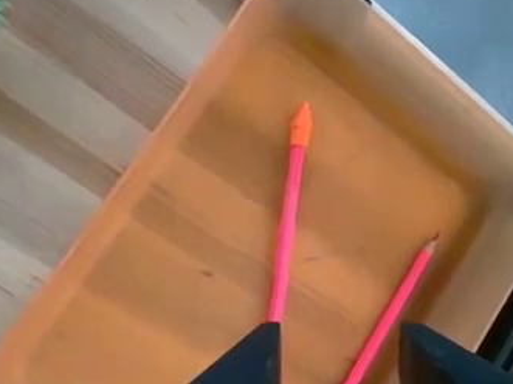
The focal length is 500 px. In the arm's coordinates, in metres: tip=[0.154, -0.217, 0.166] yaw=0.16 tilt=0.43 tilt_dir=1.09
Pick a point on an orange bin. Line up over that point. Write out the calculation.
Orange bin: at (182, 333)
Spot straight below the gripper: (235, 282)
Error right in the image ≈ -0.030 m
Error up in the image ≈ -0.028 m
Image right, in the arm's axes = (cos(yaw), sin(yaw)) = (cos(0.16), sin(0.16)) = (0.987, 0.159)
Image up, in the arm's axes = (-sin(yaw), cos(yaw)) = (-0.159, 0.987)
Move = error right × image right + error up × image up = -0.030 × (0.987, 0.159) + (-0.028) × (-0.159, 0.987) = (-0.025, -0.032) m
Target = tip + move = (0.154, -0.217) + (-0.025, -0.032) = (0.129, -0.249) m
Length of the move = √((-0.025)² + (-0.032)²) = 0.041 m
Already lined up (within 0.02 m)? 0.041 ≥ 0.02, so no
